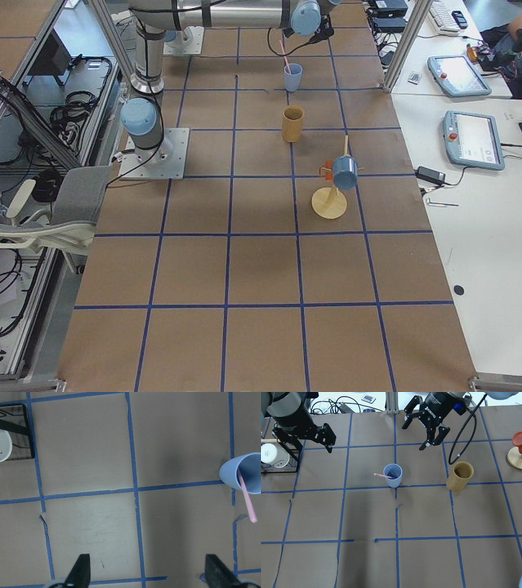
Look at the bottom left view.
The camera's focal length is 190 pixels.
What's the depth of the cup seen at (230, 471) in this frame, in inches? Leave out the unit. 15.2
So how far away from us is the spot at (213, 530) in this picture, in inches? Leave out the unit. 18.8
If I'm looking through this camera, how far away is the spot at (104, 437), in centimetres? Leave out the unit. 46.1
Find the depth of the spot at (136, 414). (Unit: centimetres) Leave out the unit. 45.3
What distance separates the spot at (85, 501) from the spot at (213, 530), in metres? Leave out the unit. 0.334
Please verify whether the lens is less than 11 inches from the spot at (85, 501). no
